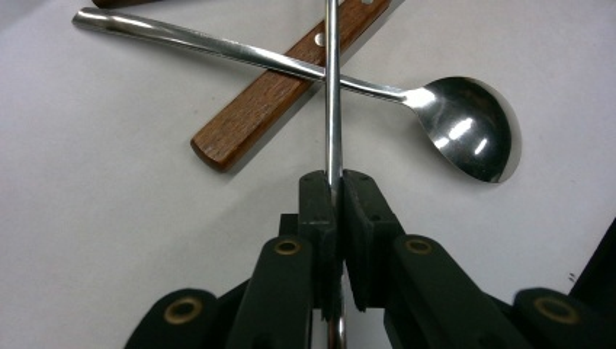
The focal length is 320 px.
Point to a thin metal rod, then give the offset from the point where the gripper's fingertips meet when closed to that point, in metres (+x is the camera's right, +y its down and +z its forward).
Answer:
(333, 87), offset (-0.001, -0.037, -0.006)

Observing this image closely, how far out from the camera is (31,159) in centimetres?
11.0

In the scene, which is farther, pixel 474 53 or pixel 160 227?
pixel 474 53

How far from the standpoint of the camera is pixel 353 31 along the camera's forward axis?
12.3 centimetres

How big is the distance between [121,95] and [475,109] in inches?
5.20

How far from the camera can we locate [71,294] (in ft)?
0.33

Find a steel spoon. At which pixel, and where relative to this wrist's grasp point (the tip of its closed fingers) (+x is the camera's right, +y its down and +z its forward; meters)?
(465,124), offset (0.047, -0.026, -0.001)

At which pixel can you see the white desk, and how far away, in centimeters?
(109, 218), 10.7 centimeters

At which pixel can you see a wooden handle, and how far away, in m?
(269,99), 0.112 m

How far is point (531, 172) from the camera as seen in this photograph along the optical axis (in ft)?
0.41

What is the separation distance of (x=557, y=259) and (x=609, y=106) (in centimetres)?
7.4

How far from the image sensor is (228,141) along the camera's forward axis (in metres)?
0.11

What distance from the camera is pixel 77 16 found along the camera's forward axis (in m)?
0.12

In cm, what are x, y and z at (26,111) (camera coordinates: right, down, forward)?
(-10.3, -2.3, 11.4)

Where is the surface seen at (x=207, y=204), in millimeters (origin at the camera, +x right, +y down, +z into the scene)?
(-36, 10, 111)

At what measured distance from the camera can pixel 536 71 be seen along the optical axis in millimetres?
136

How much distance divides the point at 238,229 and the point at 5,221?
7.7 centimetres

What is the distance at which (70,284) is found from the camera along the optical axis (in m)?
0.10

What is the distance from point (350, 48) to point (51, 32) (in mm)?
119
